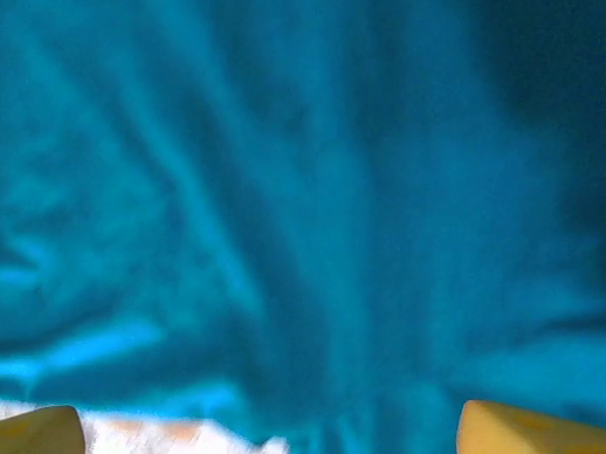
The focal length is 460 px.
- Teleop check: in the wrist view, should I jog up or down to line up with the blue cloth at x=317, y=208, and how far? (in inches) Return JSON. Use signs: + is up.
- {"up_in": 0.7}
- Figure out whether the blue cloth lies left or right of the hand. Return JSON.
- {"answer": "right"}
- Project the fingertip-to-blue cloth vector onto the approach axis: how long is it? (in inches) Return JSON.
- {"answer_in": 3.2}
